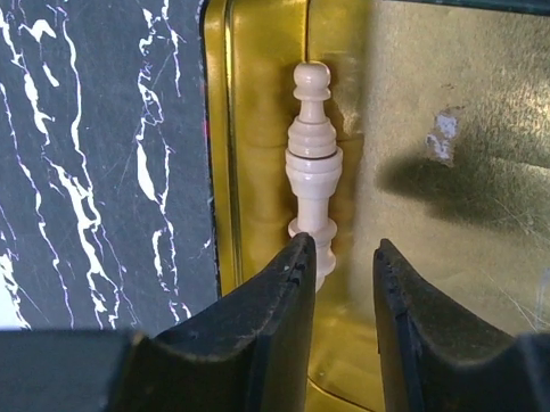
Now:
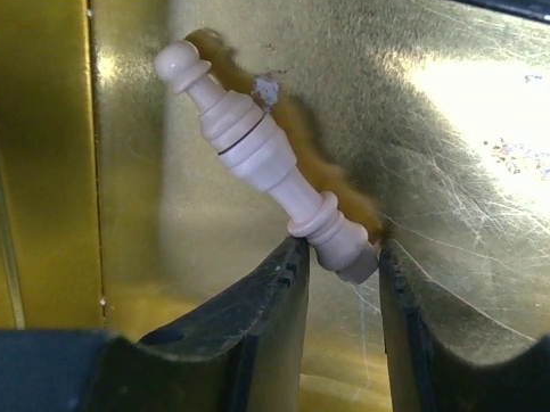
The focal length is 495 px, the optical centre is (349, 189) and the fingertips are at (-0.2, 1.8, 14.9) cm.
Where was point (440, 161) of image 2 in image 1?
out of view
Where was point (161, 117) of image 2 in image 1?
[360, 152]
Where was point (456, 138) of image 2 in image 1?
out of view
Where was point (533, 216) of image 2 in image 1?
out of view
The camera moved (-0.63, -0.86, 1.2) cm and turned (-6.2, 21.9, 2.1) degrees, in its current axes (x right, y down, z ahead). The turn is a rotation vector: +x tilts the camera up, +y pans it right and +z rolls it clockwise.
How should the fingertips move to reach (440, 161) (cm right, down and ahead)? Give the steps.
Same point in image 1: out of view, so can't triangulate
Depth by eye ≈ 13.4 cm
Right of the camera = (x − centre x) × depth / focal length = (440 − 349) × 13.4 / 495 = 2.5 cm
Down from the camera = (y − centre y) × depth / focal length = (161 − 189) × 13.4 / 495 = -0.8 cm
Offset = (right, down, depth) − fingertips = (2.5, -0.8, 13.4) − (-0.2, 1.8, 14.9) = (2.7, -2.6, -1.5) cm
Would closing now pinch that exact spot? no
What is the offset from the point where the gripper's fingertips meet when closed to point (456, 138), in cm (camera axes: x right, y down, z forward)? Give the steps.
Same point in image 1: out of view, so can't triangulate
Depth by eye ≈ 13.1 cm
Right of the camera = (x − centre x) × depth / focal length = (456 − 349) × 13.1 / 495 = 2.8 cm
Down from the camera = (y − centre y) × depth / focal length = (138 − 189) × 13.1 / 495 = -1.3 cm
Offset = (right, down, depth) − fingertips = (2.8, -1.3, 13.1) − (-0.2, 1.8, 14.9) = (3.0, -3.1, -1.8) cm
Would closing now pinch that exact spot? no
